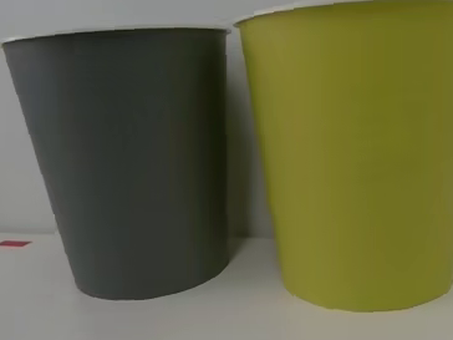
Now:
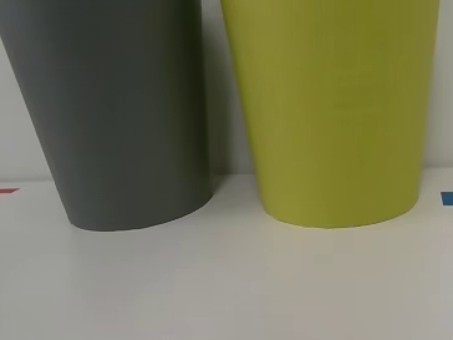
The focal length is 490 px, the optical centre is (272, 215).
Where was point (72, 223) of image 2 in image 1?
[79, 287]
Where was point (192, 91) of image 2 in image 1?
[212, 154]
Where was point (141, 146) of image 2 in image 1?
[154, 210]
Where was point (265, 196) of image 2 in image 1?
[284, 268]
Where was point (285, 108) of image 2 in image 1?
[309, 179]
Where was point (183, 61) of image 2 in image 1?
[204, 124]
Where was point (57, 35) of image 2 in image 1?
[74, 95]
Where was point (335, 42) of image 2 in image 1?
[366, 112]
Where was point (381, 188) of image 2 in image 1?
[412, 269]
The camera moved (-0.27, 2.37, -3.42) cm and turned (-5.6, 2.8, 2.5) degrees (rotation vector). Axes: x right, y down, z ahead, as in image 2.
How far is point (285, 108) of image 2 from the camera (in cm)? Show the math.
Same point in image 1: (309, 179)
Lens distortion: small
With the camera's turn undone = (309, 179) rotated by (5.6, -2.8, -2.5) degrees = (283, 129)
Disparity in y = 129 - 108 = 21 px
Pixels from centre = 129 - 215 = -86 px
Depth = (focal length * move down - pixels from centre * move ahead) / disparity = (490 * 2.37 - (-86) * (-3.42)) / 21 = (1161.3 - 294.12) / 21 = 867.18 / 21 = 41.3 cm
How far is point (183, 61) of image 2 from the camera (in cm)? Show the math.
Same point in image 1: (204, 124)
Lens distortion: small
With the camera's turn undone = (204, 124) rotated by (5.6, -2.8, -2.5) degrees = (172, 76)
Disparity in y = 76 - 61 = 15 px
Pixels from centre = 76 - 215 = -139 px
Depth = (focal length * move down - pixels from centre * move ahead) / disparity = (490 * 2.37 - (-139) * (-3.42)) / 15 = (1161.3 - 475.38) / 15 = 685.92 / 15 = 45.7 cm
